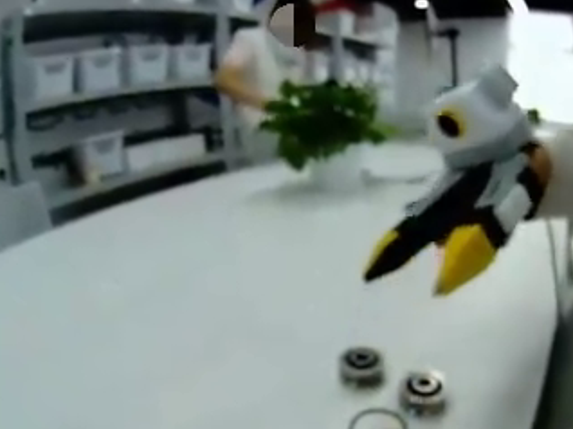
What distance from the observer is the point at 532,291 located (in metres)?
0.418

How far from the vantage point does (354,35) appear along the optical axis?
3705 millimetres

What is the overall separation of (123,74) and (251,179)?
1.417 meters

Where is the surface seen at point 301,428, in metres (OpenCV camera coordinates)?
(0.008, 0.163, 0.262)

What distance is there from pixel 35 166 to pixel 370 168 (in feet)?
7.312

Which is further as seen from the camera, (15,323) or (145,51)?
(145,51)

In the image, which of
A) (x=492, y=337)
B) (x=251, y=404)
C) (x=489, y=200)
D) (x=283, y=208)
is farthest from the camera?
(x=283, y=208)

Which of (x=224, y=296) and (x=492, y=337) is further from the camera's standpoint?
(x=224, y=296)

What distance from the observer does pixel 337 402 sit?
0.934ft

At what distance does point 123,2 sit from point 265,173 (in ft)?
5.210

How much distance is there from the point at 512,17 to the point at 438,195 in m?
5.398

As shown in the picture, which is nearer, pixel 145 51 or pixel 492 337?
pixel 492 337

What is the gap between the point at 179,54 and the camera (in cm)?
226.4

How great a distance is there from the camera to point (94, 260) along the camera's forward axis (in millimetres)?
688

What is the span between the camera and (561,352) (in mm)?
325

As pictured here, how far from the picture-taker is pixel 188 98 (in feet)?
9.770

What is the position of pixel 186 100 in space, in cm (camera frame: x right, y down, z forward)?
(-82.5, -94.3, 297.0)

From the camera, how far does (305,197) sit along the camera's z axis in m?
0.986

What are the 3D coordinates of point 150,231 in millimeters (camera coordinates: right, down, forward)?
(-309, 31, 833)

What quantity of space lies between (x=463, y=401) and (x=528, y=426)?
0.061 metres

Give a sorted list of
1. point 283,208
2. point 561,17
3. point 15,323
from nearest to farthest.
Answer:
point 15,323
point 283,208
point 561,17

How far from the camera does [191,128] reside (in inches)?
120.25

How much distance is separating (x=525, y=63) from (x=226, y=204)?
4.844 metres
